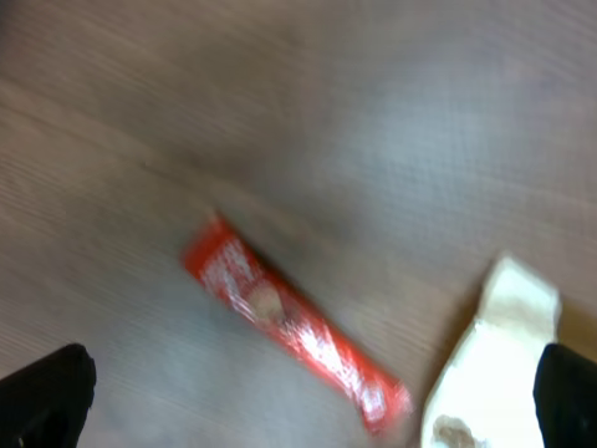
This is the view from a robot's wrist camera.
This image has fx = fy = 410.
Looking at this photo, what's the depth of the surface at <271, 95>? Answer: around 21.0 centimeters
What's the length of the vector from the surface at <581, 133> to the surface at <378, 188>? Answer: around 11.1 centimeters
Estimate, in the real 3D scene, the distance from the surface at <271, 95> to the surface at <516, 131>. Answer: around 13.0 centimeters
I'd like the distance from the camera to the surface at <198, 152>. Answer: around 21.6 centimeters
What's the straight distance from the surface at <289, 103> over to the surface at <198, 152>? Answer: around 5.5 centimeters
Range to the surface at <378, 188>? Answer: around 21.8 centimeters
I'd like the distance from the camera to the surface at <289, 103>. Answer: around 21.0 centimeters
How far is the surface at <271, 148> from where the picture was taken? Answer: around 21.5 centimeters
